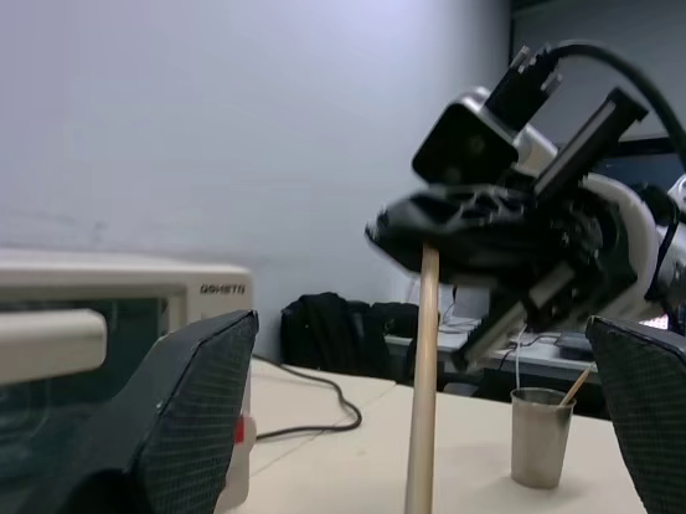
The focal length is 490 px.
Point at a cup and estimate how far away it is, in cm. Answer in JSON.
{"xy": [540, 427], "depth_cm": 46.4}
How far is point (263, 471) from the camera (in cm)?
44.3
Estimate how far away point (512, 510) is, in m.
0.408
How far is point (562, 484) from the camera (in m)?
0.464
